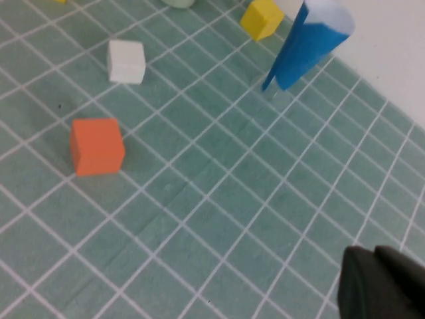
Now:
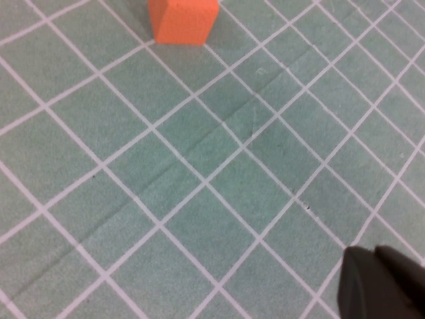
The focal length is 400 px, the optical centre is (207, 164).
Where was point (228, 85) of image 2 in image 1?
[139, 203]
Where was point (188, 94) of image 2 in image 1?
[105, 217]
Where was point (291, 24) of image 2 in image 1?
[194, 142]
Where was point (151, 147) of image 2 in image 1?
[71, 269]
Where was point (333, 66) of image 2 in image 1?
[230, 173]
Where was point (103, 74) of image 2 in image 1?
[31, 210]
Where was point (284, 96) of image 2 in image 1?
[188, 206]
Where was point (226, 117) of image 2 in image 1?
[139, 232]
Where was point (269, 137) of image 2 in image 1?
[175, 245]
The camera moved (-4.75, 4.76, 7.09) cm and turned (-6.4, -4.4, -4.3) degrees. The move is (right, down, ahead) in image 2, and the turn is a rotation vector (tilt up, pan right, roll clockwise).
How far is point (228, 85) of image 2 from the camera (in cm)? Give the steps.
Same point in image 1: (139, 203)
Lens distortion: small
Corrected for the turn = (139, 203) rotated by (6.4, 4.4, 4.3) degrees = (169, 154)
Parallax in y = 154 - 85 = 69 px
Pixels from centre = 154 - 164 = -10 px
Depth = (focal length * move down - pixels from centre * move ahead) / parallax = (400 * 4.76 - (-10) * 7.09) / 69 = (1904 - (-70.9)) / 69 = 1974.9 / 69 = 28.6 cm
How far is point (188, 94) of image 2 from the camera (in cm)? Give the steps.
Same point in image 1: (105, 217)
Lens distortion: small
Corrected for the turn = (105, 217) rotated by (6.4, 4.4, 4.3) degrees = (136, 165)
Parallax in y = 165 - 94 = 71 px
Pixels from centre = 165 - 164 = 1 px
Depth = (focal length * move down - pixels from centre * move ahead) / parallax = (400 * 4.76 - 1 * 7.09) / 71 = (1904 - 7.09) / 71 = 1896.91 / 71 = 26.7 cm
